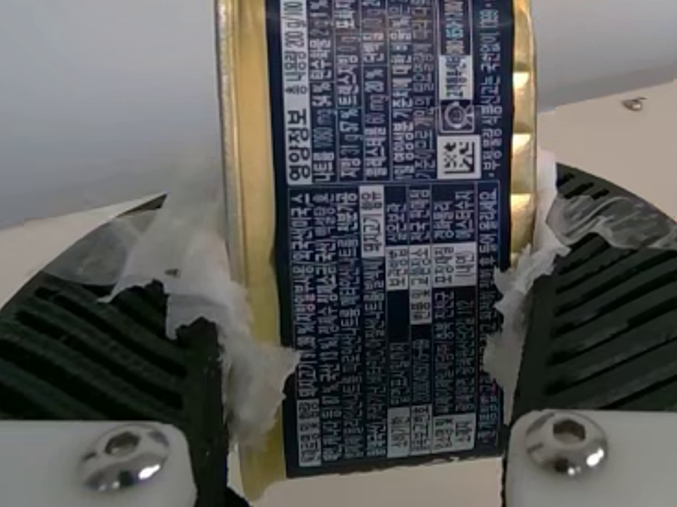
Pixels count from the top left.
I'd like the distance from the camera to pixel (364, 8). Reply in plain English.
=> Close to 10.0cm.
Which is farther from the spot the photo was taken from, pixel (473, 233) or pixel (412, 482)? Reply in plain English.
=> Pixel (412, 482) is further away.
The dark blue printed label at (393, 190) is how far from the camera? Reply in plain English.
=> It's 10.5cm away.
If I'm looking through this camera, how far away is pixel (30, 24)? Reply in plain English.
=> About 35.1cm from the camera.
Pixel (451, 111) is how far from the camera? Reply in plain English.
=> Around 10.3cm.
How far is pixel (120, 402) from me, looking through this camera? Reply in plain English.
=> The camera is 8.7cm from pixel (120, 402).
